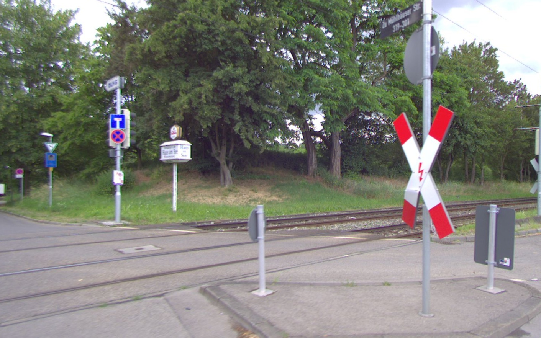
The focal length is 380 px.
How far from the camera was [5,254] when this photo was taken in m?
7.36

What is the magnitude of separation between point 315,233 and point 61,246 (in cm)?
588

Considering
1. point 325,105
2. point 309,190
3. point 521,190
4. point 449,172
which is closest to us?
point 325,105

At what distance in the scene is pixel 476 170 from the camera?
3545 cm

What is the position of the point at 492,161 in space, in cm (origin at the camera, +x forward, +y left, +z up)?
(4624, -2818, 93)

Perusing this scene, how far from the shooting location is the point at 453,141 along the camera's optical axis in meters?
32.6

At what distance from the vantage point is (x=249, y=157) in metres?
27.9

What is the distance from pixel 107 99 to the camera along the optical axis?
27.3 m

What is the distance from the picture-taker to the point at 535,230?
34.9 feet

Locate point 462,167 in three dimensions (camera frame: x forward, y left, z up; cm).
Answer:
(3839, -2017, 16)

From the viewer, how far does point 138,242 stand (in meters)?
8.67

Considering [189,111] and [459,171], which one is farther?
[459,171]

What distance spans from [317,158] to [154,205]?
1413 centimetres

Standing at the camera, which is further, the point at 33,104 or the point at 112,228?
the point at 33,104

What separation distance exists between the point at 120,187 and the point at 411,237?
62.7 feet

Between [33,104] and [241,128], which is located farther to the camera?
[33,104]

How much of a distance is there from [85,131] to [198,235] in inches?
874

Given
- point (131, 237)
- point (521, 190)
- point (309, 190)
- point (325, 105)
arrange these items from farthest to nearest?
point (521, 190), point (309, 190), point (325, 105), point (131, 237)

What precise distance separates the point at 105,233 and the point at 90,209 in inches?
306

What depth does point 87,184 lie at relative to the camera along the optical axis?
28.8 m

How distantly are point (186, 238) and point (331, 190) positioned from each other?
14.9 metres

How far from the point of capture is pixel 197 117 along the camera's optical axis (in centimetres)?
1771

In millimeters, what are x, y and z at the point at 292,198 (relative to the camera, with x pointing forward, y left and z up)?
(20359, -1207, -1508)
